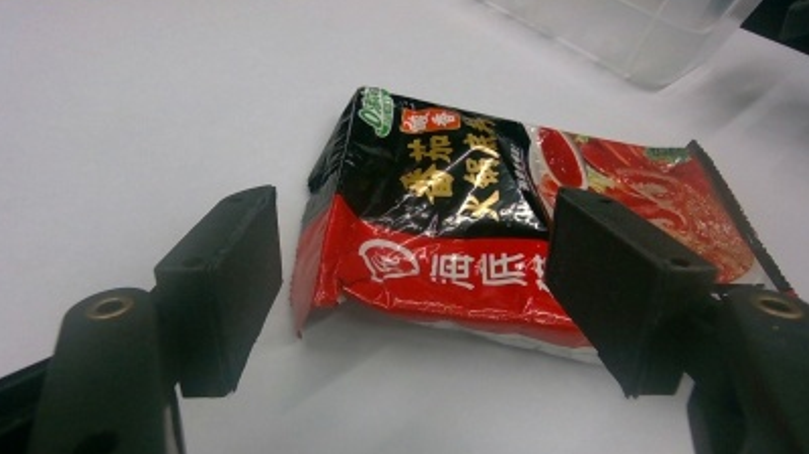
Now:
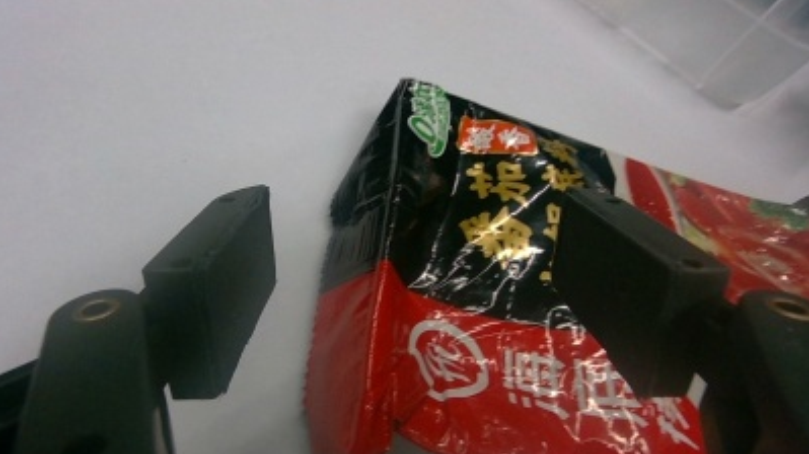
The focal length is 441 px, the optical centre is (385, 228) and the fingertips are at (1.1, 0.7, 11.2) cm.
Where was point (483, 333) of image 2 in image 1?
[416, 245]
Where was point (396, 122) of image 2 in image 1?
[351, 116]
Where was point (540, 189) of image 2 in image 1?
[463, 151]
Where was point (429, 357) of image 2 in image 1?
[374, 261]
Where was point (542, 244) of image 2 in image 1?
[462, 186]
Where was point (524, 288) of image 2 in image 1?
[448, 215]
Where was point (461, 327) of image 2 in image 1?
[398, 242]
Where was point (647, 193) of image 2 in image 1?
[557, 150]
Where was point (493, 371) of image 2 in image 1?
[422, 267]
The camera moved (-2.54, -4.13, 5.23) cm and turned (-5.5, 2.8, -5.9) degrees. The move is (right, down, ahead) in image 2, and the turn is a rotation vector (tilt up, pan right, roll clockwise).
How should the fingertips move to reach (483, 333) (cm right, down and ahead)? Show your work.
Match in image 1: (416, 245)
Lens distortion: small
With the camera's turn undone = (416, 245) rotated by (5.5, -2.8, 5.9) degrees = (395, 205)
Parallax in y = 205 − 333 = -128 px
Pixels from centre = 205 − 228 = -23 px
Depth = (focal length × move down − pixels from centre × move ahead) / parallax = (441 × (-4.13) − (-23) × 5.23) / (-128) = (-1821.33 − (-120.29)) / (-128) = -1701.04 / (-128) = 13.3 cm
Right of the camera = (x − centre x) × depth / focal length = (483 − 385) × 13.3 / 441 = 3.0 cm
Down from the camera = (y − centre y) × depth / focal length = (333 − 228) × 13.3 / 441 = 3.2 cm
From the fingertips = (right, down, depth) − fingertips = (3.0, 3.2, 13.3) − (1.1, 0.7, 11.2) = (1.9, 2.5, 2.1) cm
Would closing now pinch that exact spot? no
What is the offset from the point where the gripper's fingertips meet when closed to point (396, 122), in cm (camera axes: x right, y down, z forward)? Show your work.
Match in image 1: (351, 116)
Lens distortion: small
With the camera's turn undone = (351, 116) rotated by (5.5, -2.8, 5.9) degrees = (342, 65)
Parallax in y = 65 − 122 = -57 px
Pixels from centre = 65 − 228 = -163 px
Depth = (focal length × move down − pixels from centre × move ahead) / parallax = (441 × (-4.13) − (-163) × 5.23) / (-57) = (-1821.33 − (-852.49)) / (-57) = -968.84 / (-57) = 17.0 cm
Right of the camera = (x − centre x) × depth / focal length = (396 − 385) × 17.0 / 441 = 0.4 cm
Down from the camera = (y − centre y) × depth / focal length = (122 − 228) × 17.0 / 441 = -4.1 cm
From the fingertips = (right, down, depth) − fingertips = (0.4, -4.1, 17.0) − (1.1, 0.7, 11.2) = (-0.7, -4.8, 5.8) cm
Would closing now pinch that exact spot? no
